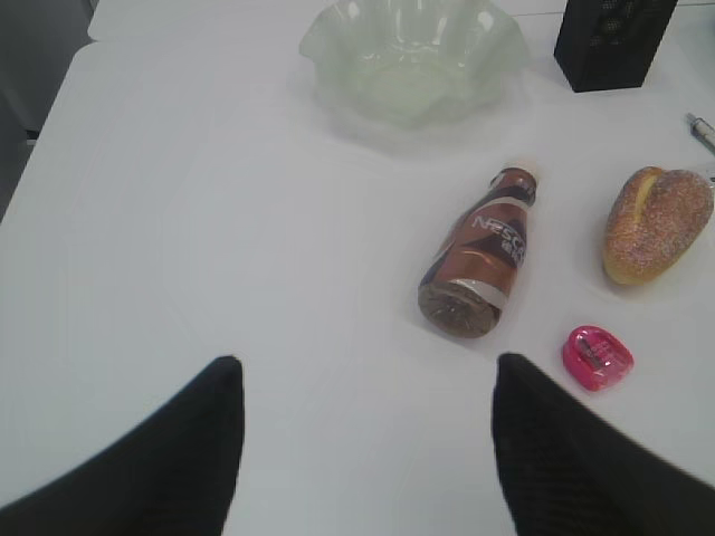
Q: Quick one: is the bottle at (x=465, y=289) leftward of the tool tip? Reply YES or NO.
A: NO
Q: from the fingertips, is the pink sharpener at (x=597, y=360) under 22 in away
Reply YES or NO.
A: YES
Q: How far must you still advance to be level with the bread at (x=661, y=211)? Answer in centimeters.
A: 27.0 cm
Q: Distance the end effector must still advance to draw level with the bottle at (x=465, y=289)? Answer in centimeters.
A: 21.8 cm
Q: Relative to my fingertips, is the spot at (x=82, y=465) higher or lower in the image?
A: lower
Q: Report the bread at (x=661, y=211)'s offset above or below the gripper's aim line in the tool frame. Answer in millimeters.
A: down by 41 mm
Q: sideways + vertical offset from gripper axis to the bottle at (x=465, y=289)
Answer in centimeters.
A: right by 6.5 cm and down by 7.7 cm
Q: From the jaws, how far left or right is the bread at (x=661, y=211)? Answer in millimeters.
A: right by 207 mm
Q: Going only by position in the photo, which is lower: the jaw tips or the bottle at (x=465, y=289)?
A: the jaw tips
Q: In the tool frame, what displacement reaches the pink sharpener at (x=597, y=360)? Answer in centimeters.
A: right by 15.3 cm, down by 12.6 cm and forward by 21.4 cm
